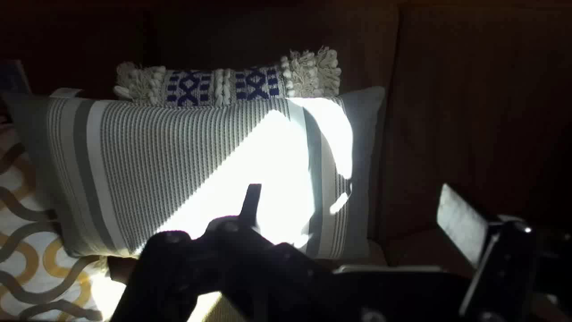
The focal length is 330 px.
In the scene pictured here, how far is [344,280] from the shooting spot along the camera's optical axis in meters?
0.086

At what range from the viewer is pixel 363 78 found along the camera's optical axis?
74.1 centimetres

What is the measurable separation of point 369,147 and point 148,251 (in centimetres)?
52.4

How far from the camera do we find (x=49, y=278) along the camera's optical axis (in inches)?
25.94

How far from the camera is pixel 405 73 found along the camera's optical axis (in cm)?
76.4

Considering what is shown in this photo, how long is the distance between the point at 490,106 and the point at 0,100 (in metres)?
1.119

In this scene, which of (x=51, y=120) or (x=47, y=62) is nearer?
(x=51, y=120)

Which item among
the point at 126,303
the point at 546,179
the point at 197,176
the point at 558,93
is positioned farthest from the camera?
the point at 546,179

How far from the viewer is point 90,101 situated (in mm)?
553

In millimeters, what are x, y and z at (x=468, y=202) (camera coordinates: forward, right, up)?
(136, 75, -17)

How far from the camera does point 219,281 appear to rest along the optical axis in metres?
0.117

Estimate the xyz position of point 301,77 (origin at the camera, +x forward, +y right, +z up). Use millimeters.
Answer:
(644, 27, 167)

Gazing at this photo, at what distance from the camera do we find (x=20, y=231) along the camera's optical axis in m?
0.646

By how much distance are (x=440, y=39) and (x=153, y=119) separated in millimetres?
636

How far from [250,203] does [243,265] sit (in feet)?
0.125

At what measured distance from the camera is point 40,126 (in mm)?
542

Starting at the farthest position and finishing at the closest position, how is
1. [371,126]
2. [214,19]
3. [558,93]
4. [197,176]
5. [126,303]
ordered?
[558,93], [214,19], [371,126], [197,176], [126,303]

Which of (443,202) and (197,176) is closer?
(443,202)

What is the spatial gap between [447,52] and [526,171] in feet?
1.288

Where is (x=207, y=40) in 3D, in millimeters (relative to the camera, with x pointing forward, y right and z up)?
(682, -168, 253)

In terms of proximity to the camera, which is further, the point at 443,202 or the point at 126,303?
the point at 443,202

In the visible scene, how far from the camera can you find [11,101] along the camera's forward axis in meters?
0.553

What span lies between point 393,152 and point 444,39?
281 millimetres
